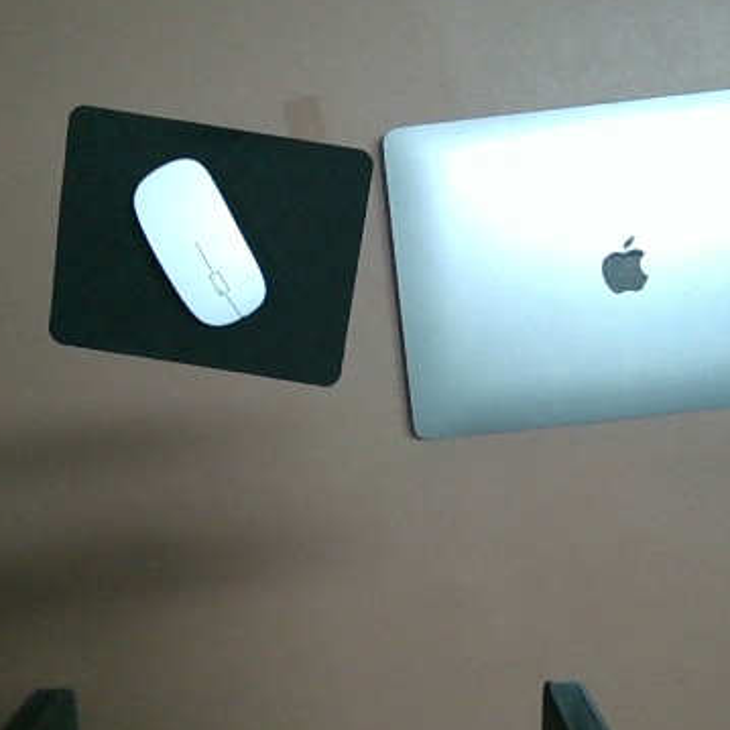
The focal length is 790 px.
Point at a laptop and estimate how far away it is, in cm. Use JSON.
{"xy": [627, 259], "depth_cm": 53.2}
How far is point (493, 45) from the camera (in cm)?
51.4
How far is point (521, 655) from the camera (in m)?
0.591
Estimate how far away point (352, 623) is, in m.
0.588
